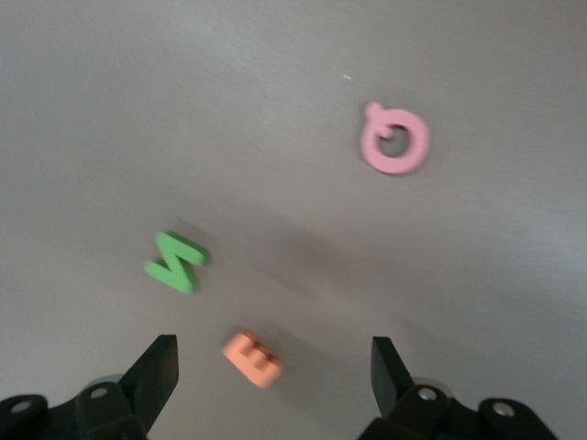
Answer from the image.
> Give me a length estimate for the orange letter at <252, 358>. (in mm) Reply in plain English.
About 37 mm, I think.
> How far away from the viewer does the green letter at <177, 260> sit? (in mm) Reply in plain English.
Close to 216 mm.
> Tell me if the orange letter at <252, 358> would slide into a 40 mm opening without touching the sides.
yep
